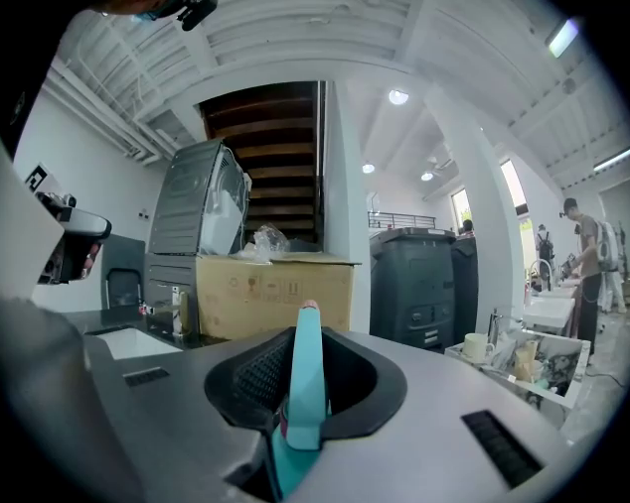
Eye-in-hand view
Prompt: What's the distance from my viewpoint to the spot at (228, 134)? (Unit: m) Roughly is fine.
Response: Somewhere near 1.30 m.

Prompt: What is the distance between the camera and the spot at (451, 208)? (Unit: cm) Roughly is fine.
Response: 206 cm.

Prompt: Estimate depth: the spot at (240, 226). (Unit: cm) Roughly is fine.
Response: Roughly 112 cm from the viewpoint.

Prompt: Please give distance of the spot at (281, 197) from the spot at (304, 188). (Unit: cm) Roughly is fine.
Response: Around 35 cm.

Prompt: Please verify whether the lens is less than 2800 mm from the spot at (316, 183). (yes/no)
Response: yes

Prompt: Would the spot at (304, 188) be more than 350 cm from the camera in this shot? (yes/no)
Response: no

